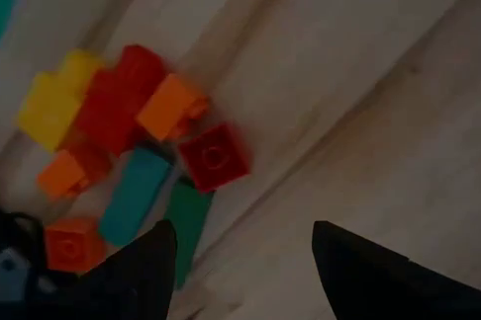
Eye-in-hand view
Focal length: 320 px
1. Cropping in from just one edge, from which edge, bottom or top, would the blue block located at (147, 169) survive longer than the orange block located at (175, 105)?
top
2. When a scanner sweeps this picture from top to bottom, does it reach the blue block located at (147, 169) earlier than the orange block located at (175, 105)?
no
